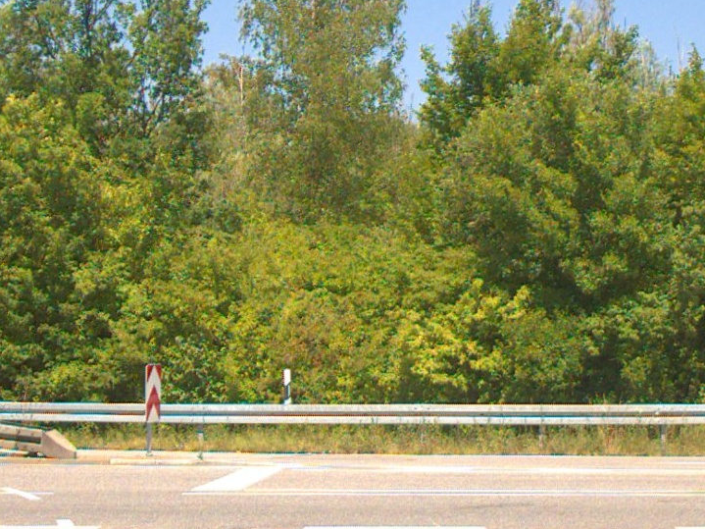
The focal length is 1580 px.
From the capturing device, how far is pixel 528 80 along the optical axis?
112 feet

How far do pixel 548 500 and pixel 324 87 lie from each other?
25.4m

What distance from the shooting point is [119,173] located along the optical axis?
33.9 meters

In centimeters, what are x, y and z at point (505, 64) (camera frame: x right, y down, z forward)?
(316, -394, 3270)

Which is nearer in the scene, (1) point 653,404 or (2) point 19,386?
(1) point 653,404

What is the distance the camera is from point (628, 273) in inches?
1078

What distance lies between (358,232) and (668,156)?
7711 mm

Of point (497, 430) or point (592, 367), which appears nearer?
point (497, 430)

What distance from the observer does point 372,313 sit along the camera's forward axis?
30.4 meters

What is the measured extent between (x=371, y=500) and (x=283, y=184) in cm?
2536

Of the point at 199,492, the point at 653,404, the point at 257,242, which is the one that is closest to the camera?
the point at 199,492

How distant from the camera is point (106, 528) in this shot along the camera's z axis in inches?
482

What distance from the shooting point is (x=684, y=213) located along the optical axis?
26524mm

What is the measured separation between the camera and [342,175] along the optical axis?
132 feet

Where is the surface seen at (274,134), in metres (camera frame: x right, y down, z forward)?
(-1.93, -3.03, 39.18)

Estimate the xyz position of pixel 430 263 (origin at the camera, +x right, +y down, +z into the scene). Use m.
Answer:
(1.56, -0.01, 31.52)

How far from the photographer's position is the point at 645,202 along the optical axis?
2732 cm

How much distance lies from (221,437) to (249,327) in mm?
3015

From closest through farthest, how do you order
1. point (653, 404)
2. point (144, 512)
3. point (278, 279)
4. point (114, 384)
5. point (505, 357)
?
point (144, 512) < point (653, 404) < point (505, 357) < point (114, 384) < point (278, 279)

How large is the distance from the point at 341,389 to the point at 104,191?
19.6 feet

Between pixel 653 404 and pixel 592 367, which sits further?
pixel 592 367

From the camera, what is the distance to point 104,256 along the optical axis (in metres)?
30.5

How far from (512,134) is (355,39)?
1095 centimetres
